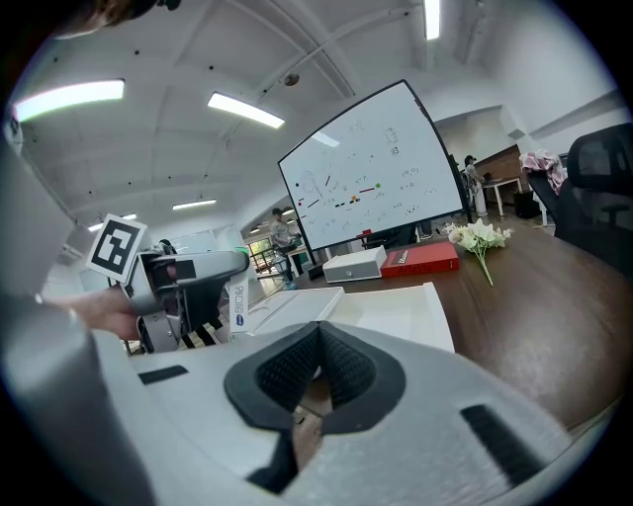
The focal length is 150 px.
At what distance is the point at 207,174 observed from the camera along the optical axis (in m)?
3.44

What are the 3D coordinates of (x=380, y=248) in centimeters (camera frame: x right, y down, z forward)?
(24.7, 0.2, 56.8)

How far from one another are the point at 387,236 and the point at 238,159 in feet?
13.92

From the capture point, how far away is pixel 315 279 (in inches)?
30.55

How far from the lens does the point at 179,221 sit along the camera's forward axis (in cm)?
385.3

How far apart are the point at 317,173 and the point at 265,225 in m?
4.35

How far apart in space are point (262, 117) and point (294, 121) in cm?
161.4

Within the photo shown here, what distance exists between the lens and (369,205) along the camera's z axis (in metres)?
0.96

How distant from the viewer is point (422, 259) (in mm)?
429

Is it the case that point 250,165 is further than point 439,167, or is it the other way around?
point 250,165

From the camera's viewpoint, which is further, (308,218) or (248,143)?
(248,143)

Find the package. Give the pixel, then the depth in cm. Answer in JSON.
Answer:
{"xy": [236, 300], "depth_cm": 15.6}

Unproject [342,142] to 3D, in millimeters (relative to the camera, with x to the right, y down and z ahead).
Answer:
(171, -738, 914)

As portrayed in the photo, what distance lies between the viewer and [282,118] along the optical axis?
6.253 ft

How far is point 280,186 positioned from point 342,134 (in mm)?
3266

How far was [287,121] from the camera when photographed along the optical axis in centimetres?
280.6

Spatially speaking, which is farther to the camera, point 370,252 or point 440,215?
point 440,215

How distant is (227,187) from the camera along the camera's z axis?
4.50 metres
